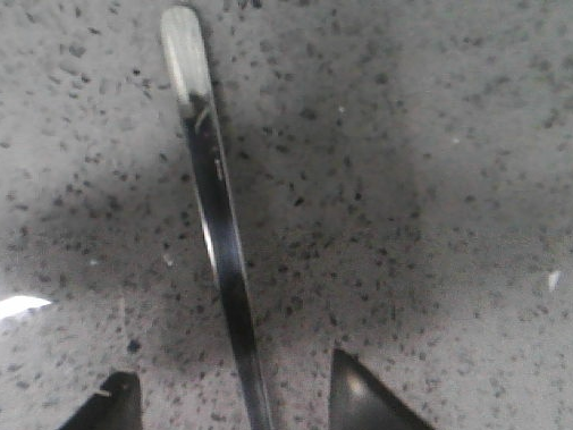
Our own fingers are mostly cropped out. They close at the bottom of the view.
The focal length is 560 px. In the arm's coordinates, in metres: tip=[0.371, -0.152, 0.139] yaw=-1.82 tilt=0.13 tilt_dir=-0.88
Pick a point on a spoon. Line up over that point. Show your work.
Spoon: pixel (183, 44)
Where the gripper would land: (232, 351)
Error right in the picture ≈ -0.009 m
Error up in the picture ≈ 0.075 m
Picture right, in the arm's axes = (cos(yaw), sin(yaw)) = (cos(-1.82), sin(-1.82)) = (-0.247, -0.969)
Picture up, in the arm's axes = (-sin(yaw), cos(yaw)) = (0.969, -0.247)
Move = error right * picture right + error up * picture up = -0.009 * (-0.247, -0.969) + 0.075 * (0.969, -0.247) = (0.075, -0.010) m
Goal = tip + move = (0.371, -0.152) + (0.075, -0.010) = (0.446, -0.162) m
Length of the move = sqrt(0.075^2 + (-0.010)^2) = 0.076 m
Lined up before the move (within 0.02 m)? 0.076 >= 0.02, so no
